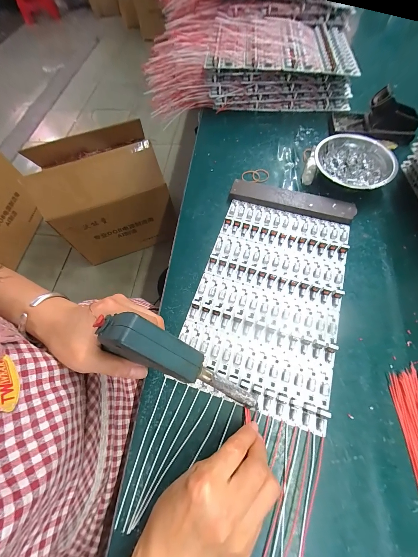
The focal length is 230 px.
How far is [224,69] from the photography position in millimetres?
405

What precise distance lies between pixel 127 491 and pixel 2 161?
1.536 m

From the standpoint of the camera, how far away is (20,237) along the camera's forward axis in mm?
1389

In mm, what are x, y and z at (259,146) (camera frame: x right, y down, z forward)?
(97, -254, 447)

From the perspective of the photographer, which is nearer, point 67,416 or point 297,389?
point 67,416

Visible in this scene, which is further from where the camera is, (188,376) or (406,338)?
(406,338)

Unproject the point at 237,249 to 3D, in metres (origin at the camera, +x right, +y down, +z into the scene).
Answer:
(0.043, -0.044, 0.351)

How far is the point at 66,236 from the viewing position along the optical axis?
38.99 inches

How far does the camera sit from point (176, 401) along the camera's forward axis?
27.3 cm

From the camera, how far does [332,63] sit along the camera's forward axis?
1.355 feet

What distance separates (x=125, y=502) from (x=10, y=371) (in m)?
0.179

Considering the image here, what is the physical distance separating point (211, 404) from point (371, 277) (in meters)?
0.279

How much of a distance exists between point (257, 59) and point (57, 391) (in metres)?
0.564

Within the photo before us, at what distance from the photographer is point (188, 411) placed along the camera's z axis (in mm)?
267

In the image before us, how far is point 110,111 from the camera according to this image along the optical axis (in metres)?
1.713

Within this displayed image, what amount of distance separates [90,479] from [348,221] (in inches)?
19.10

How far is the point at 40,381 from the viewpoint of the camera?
0.200 metres

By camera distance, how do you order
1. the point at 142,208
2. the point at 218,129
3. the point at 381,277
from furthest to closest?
1. the point at 142,208
2. the point at 218,129
3. the point at 381,277

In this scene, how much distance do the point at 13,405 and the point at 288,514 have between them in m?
0.271

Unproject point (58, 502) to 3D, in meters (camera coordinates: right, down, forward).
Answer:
(-0.124, 0.185, 0.192)

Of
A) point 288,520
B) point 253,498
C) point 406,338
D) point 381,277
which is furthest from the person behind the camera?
point 381,277

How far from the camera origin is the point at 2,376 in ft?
0.575

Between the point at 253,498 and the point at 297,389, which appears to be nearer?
the point at 253,498
